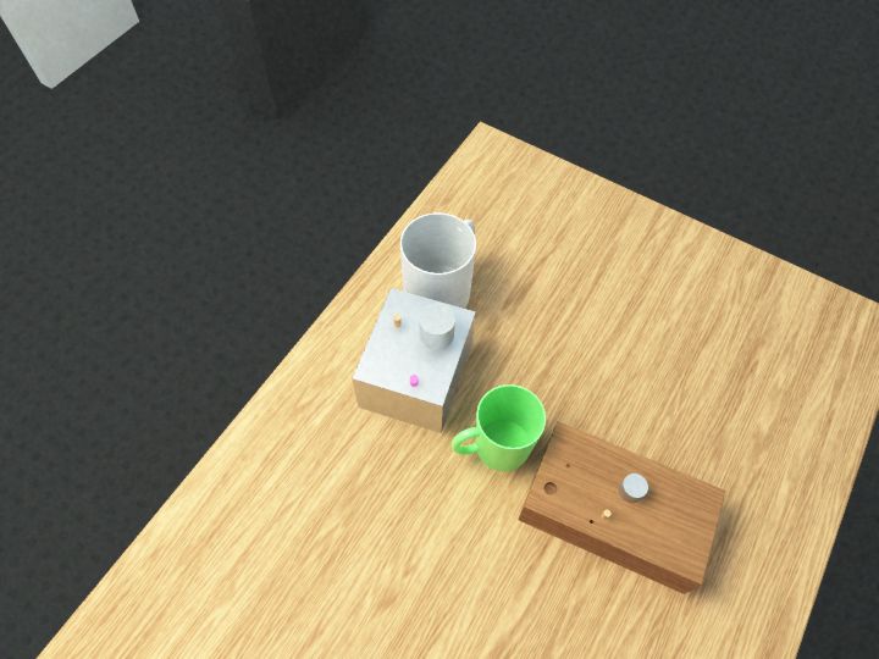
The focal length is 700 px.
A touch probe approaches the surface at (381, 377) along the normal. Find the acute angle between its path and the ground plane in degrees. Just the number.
90
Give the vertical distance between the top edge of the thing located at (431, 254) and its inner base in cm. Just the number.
10.3
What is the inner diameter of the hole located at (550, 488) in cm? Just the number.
1.4
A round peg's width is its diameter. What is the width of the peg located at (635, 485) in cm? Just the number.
2.5
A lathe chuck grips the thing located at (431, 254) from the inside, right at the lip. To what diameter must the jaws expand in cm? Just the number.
8.4
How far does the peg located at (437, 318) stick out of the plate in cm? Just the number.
3.4
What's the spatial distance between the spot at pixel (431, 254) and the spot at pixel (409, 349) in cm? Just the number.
17.4
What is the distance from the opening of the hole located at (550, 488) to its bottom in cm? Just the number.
0.8
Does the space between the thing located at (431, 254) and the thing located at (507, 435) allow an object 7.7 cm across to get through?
Yes
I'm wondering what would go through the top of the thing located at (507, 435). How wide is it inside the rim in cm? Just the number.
6.8
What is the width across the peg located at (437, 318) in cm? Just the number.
3.9
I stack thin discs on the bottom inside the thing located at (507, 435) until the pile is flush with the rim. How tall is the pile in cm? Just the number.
8.3
